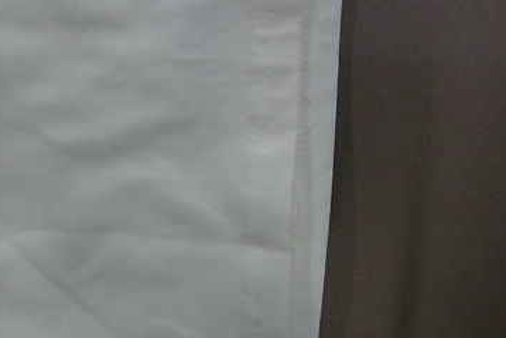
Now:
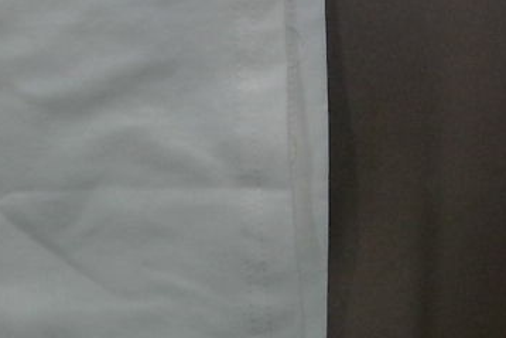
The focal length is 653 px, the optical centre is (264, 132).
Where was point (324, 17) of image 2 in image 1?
[336, 89]
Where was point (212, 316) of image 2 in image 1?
out of view
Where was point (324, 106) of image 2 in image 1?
[329, 173]
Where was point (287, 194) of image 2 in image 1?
[287, 254]
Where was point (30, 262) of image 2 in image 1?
[39, 298]
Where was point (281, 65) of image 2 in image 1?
[292, 131]
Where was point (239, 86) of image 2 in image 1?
[250, 148]
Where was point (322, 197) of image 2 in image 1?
[321, 260]
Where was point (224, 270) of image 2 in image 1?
[221, 322]
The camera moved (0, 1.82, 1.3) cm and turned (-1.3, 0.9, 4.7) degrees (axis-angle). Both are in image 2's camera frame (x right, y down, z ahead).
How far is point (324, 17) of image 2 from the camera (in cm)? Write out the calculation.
Match in image 1: (336, 89)
Lens distortion: small
With the camera's turn undone = (336, 89) rotated by (1.3, -0.9, -4.7) degrees = (321, 69)
Disparity in y = 69 - 17 = 52 px
Pixels from centre = 69 - 132 = -63 px
Depth = (focal length * move down - pixels from centre * move ahead) / disparity = (653 * 1.82 - (-63) * 1.3) / 52 = (1188.46 - (-81.9)) / 52 = 1270.36 / 52 = 24.4 cm
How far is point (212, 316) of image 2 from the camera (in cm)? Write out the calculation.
Match in image 1: out of view, so can't triangulate
Estimated depth ~ 24.3 cm
